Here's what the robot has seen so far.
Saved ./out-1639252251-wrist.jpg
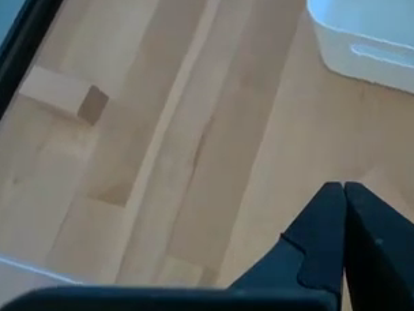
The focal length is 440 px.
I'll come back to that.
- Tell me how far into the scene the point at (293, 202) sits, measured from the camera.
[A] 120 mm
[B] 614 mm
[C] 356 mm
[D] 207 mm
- C
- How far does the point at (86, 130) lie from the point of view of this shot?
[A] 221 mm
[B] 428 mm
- B
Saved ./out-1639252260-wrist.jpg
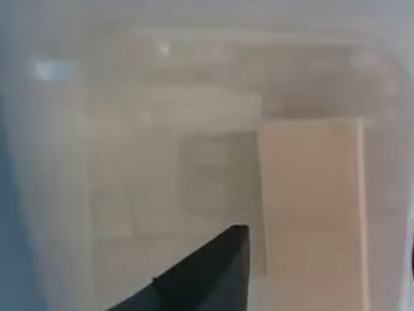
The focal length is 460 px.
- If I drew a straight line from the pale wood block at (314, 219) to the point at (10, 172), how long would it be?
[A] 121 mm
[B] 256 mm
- A
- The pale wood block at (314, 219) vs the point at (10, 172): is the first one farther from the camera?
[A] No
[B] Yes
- A
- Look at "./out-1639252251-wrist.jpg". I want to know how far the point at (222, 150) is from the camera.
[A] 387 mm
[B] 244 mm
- A
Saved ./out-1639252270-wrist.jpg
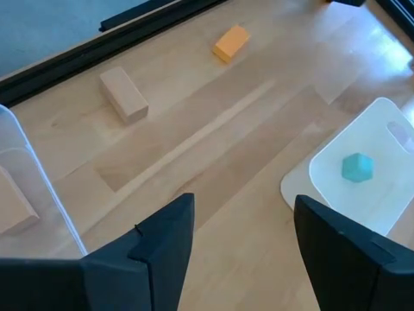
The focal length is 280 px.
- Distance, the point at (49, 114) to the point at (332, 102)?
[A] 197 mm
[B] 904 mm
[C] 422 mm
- C
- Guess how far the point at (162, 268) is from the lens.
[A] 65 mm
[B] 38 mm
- A
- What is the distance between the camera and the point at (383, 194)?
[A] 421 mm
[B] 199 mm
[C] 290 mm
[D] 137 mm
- A
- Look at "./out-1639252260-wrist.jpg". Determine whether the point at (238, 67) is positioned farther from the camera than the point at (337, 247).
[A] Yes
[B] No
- A
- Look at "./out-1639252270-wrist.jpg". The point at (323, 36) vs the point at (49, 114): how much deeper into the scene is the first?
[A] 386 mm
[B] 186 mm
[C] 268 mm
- B
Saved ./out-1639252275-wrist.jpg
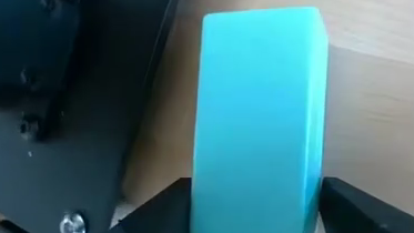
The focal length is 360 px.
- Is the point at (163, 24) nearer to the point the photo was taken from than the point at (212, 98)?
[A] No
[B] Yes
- A
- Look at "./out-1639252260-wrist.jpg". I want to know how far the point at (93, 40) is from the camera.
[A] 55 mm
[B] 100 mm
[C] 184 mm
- C
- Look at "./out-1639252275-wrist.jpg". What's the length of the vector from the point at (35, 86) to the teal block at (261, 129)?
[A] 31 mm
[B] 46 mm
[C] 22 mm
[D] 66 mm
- D
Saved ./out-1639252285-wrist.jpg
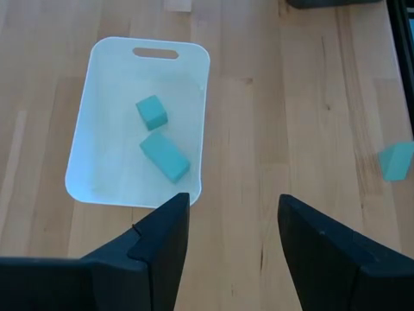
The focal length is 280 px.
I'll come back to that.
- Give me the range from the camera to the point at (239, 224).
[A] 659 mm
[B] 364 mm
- B
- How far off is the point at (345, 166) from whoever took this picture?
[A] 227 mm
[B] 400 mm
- B
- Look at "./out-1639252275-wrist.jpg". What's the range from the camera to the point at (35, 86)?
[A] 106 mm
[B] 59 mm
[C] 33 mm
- A
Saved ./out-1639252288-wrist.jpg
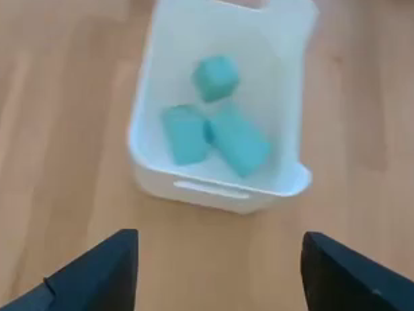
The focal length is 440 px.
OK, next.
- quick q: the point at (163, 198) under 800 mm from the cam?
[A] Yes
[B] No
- A
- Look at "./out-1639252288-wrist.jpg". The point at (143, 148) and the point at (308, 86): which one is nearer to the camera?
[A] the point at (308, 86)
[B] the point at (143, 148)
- B
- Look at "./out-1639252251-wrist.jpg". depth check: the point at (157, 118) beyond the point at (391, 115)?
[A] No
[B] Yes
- B
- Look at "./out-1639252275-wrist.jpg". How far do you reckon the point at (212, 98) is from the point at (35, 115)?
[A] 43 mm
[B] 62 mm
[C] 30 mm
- B
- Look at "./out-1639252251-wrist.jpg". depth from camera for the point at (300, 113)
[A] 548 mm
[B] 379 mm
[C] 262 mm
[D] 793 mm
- B
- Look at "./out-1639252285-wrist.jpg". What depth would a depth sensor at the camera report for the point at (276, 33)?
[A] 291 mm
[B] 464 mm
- B
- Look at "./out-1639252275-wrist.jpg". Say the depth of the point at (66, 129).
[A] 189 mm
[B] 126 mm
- B
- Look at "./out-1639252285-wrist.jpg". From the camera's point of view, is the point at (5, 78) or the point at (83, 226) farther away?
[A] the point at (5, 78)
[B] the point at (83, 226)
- A
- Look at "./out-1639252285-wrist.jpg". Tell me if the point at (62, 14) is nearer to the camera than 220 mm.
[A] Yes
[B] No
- B
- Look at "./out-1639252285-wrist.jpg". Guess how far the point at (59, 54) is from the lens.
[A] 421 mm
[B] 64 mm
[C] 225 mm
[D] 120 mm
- A
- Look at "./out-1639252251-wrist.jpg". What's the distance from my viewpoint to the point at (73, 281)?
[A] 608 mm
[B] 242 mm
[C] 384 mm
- C
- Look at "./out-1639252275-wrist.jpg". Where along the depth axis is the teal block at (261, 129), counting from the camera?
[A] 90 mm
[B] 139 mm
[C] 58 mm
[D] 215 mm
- A
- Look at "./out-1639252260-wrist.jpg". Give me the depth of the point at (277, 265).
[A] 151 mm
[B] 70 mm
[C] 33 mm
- A
